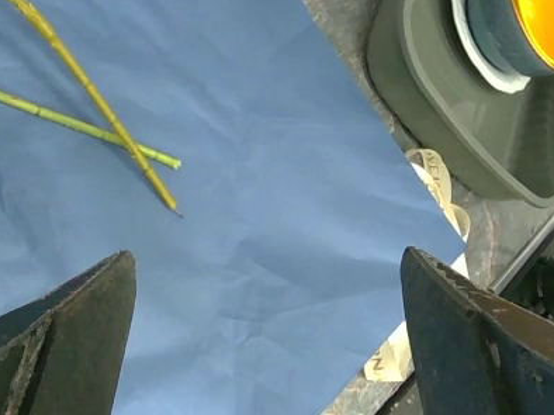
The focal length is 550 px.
(1) Compute the depth of point (203, 287) in camera coordinates. Use a full sentence.
Solution: Judging by eye, point (203, 287) is 346 mm from the camera.
(2) Give me the range from the camera to point (239, 90). Use a full sentence.
Solution: The image puts point (239, 90) at a depth of 387 mm.
(3) What's the z-distance of point (398, 289) from the camera? Use a full sentence.
Solution: The range from the camera to point (398, 289) is 407 mm.
(4) Report the depth value at point (101, 372). Use a full sentence.
Solution: Point (101, 372) has a depth from the camera of 119 mm.
(5) Tell me how far into the scene point (16, 363) sits, measured from the camera. Use a full sentence.
Solution: Point (16, 363) lies at roughly 80 mm from the camera.
(6) Based on this photo, what's the distance between point (239, 90) and point (16, 363)? Use a full sentence.
Solution: The estimated distance from point (16, 363) to point (239, 90) is 325 mm.
(7) Next: depth of point (116, 339) minus depth of point (488, 346). Use a full sentence.
Solution: Along the optical axis, point (116, 339) is offset behind point (488, 346) by 40 mm.
